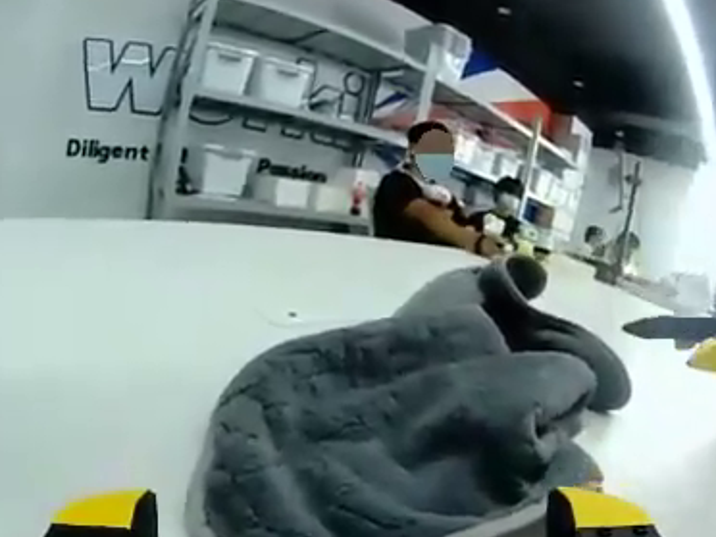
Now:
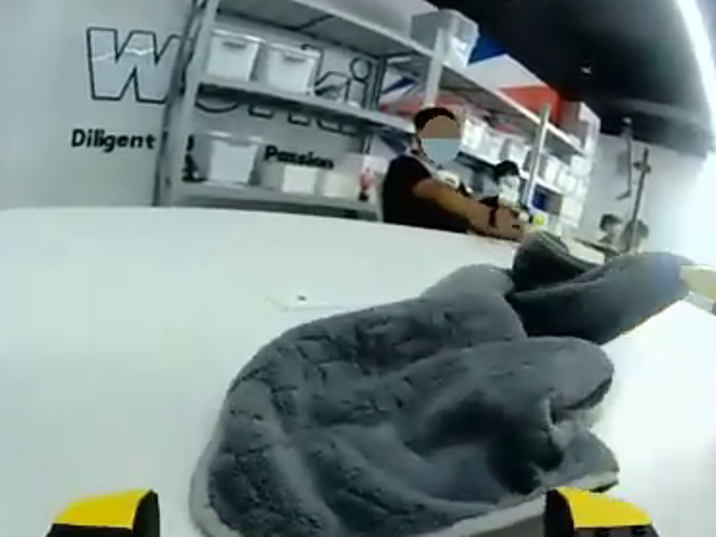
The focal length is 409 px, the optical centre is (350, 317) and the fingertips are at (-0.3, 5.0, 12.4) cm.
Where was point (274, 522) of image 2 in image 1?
out of view
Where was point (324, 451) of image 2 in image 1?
[315, 468]
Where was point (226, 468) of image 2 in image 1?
[221, 486]
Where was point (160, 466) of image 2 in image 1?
[155, 482]
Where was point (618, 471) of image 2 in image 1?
[602, 480]
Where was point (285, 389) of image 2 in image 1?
[276, 405]
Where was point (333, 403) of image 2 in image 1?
[324, 419]
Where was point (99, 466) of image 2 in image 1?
[94, 480]
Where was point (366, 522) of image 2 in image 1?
out of view
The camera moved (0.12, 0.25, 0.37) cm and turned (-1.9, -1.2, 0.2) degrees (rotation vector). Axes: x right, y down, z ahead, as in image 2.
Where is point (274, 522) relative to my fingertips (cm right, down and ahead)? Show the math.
Same point in image 1: out of view, so can't triangulate
Depth ≈ 14.3 cm
Right of the camera ≈ -3.0 cm
Down from the camera ≈ 8.0 cm
Offset = (right, down, depth) − fingertips = (-3.0, 8.0, 14.3) − (-0.3, 5.0, 12.4) = (-2.7, 3.0, 1.9) cm
Between the fingers? no
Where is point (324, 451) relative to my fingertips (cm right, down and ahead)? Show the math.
Same point in image 1: (315, 468)
Lens distortion: small
Without the rotation = (315, 468) rotated by (1.9, 1.2, -0.2) degrees = (324, 453)
Shift in y = 453 − 451 = 2 px, too small to triangulate
Depth ≈ 17.3 cm
Right of the camera ≈ -1.1 cm
Down from the camera ≈ 5.9 cm
Offset = (right, down, depth) − fingertips = (-1.1, 5.9, 17.3) − (-0.3, 5.0, 12.4) = (-0.8, 0.9, 4.9) cm
Between the fingers? no
